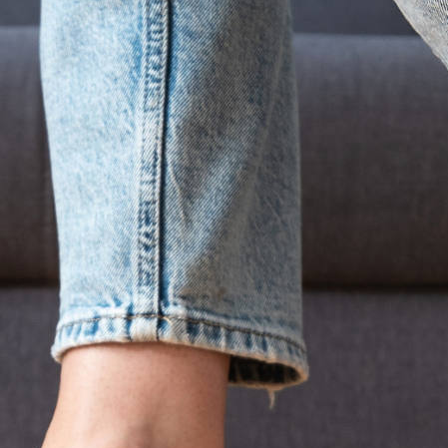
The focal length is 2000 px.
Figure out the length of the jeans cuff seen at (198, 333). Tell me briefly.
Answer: Approximately 5.5 inches.
